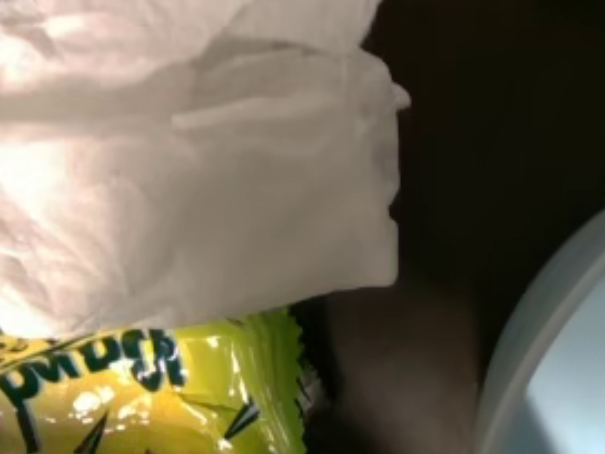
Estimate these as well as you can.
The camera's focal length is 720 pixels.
pixel 130,270 distance from pixel 492,370 (inches): 2.6
line length pixel 534,92 to pixel 417,379 (inches): 2.1
lens-to-pixel 176,310 distance (inches): 3.7
measured depth of pixel 130,270 (inches): 3.6
